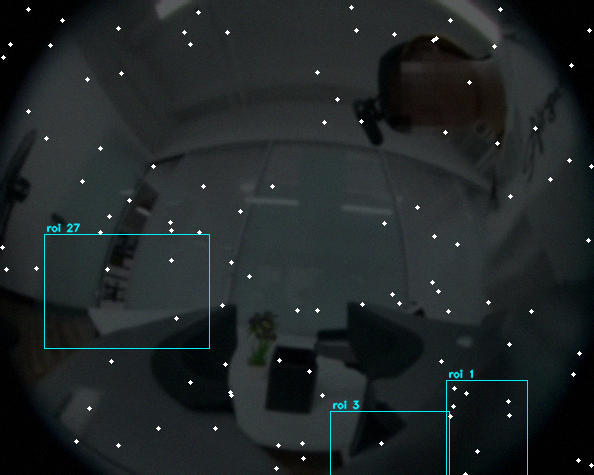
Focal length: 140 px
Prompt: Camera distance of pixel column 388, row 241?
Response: 33.0 in.

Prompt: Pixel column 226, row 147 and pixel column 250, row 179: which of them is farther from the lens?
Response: Pixel column 226, row 147.

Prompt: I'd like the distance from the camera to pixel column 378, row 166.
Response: 43.1 in.

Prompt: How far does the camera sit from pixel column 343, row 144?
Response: 47.0 in.

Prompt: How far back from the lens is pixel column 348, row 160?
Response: 44.0 in.

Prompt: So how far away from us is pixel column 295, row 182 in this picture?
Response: 40.9 in.

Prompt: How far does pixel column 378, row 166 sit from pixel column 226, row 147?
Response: 61.6 in.

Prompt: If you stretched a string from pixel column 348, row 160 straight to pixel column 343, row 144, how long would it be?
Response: 9.8 in.

